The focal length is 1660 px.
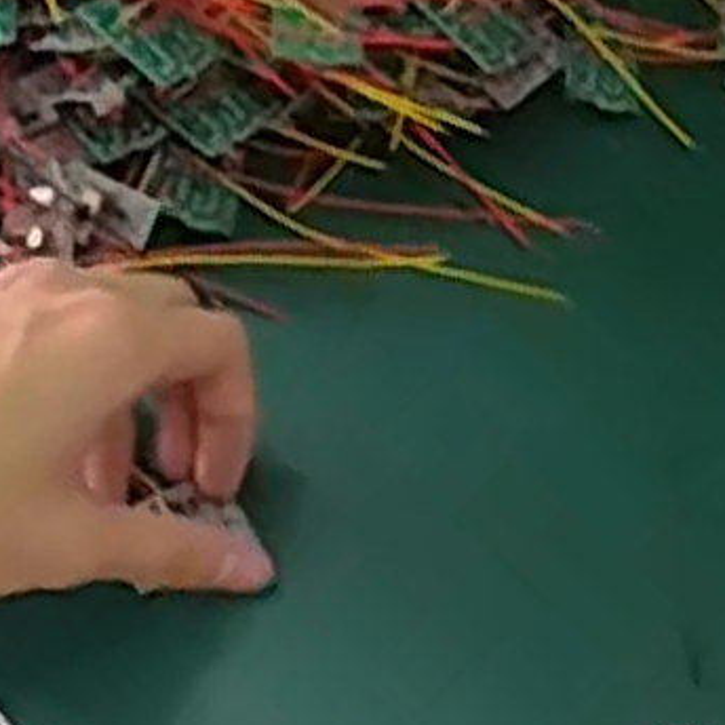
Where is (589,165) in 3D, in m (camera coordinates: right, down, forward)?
(0.072, -0.062, 0.533)

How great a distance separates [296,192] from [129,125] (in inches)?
2.12

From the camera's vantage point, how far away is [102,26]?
1.665 ft

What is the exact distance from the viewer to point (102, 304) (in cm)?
40.9

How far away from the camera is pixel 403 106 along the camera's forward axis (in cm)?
51.5

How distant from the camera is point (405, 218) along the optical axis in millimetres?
524

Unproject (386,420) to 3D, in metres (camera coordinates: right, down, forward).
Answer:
(0.007, 0.017, 0.485)

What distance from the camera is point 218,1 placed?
510mm

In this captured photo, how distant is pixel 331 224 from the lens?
527 millimetres

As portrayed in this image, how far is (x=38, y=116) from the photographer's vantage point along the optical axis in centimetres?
53.6

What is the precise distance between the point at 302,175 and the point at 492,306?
3.07 inches

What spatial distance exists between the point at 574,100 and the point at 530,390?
0.361ft

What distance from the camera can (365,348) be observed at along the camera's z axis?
49.5 cm

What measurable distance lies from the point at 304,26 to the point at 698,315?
145mm

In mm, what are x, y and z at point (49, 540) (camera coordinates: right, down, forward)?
(-74, 43, 404)

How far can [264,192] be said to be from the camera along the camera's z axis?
0.532 m
